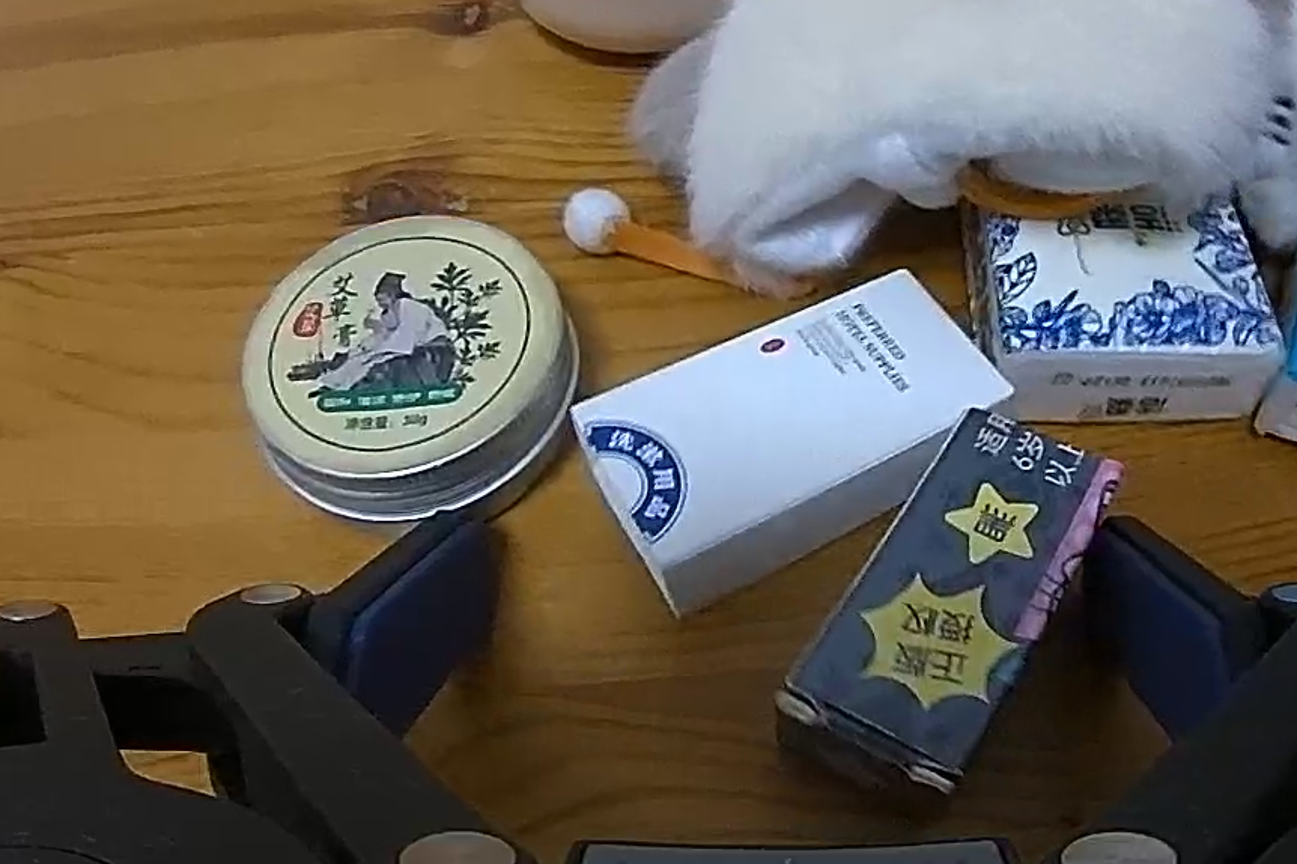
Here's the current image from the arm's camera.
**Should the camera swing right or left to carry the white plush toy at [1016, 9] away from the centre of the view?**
Left.

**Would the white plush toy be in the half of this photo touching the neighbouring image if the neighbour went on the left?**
No.

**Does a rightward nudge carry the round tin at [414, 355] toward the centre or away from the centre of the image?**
Toward the centre.

